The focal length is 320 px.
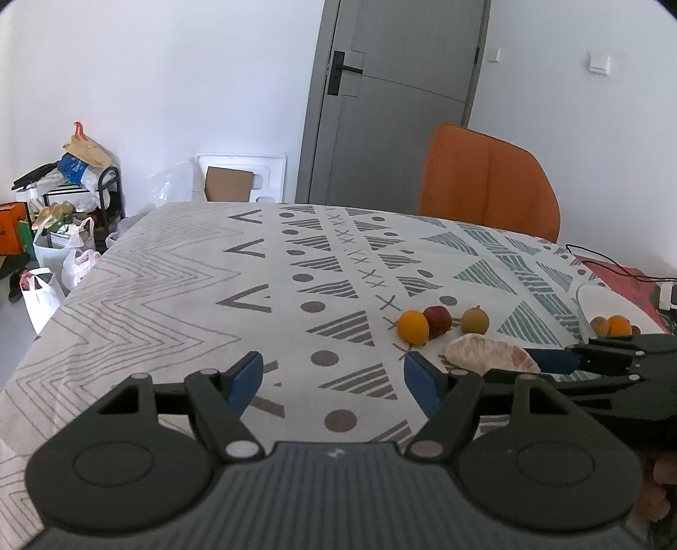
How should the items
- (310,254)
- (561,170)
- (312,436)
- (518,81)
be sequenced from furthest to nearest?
(518,81), (561,170), (310,254), (312,436)

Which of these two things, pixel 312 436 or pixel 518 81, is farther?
pixel 518 81

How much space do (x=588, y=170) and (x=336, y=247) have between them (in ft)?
3.448

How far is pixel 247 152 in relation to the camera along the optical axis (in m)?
1.438

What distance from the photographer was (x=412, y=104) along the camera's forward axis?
141.0 centimetres

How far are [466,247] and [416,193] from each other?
1.399 metres

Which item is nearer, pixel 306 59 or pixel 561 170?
pixel 561 170

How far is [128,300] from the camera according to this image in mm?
214

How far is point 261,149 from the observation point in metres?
1.439

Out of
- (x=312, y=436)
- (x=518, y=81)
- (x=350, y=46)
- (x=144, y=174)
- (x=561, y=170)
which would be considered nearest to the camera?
(x=312, y=436)

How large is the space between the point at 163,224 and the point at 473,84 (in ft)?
5.687

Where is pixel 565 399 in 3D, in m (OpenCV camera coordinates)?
(0.067, 0.034, 0.070)

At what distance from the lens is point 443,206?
2.128ft

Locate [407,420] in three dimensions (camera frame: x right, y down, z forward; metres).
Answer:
(0.042, 0.082, 0.172)

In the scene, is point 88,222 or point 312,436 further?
point 88,222

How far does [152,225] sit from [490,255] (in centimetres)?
42.9

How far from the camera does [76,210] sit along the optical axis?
1.173 metres

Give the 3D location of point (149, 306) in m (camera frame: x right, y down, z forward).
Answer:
(-0.144, 0.019, 0.213)

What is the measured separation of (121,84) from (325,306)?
170.5cm

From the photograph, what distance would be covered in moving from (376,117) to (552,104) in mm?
866

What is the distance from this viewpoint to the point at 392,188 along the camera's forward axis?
1.647 meters

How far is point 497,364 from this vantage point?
19.8 centimetres

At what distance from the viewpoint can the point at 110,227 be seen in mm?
1311
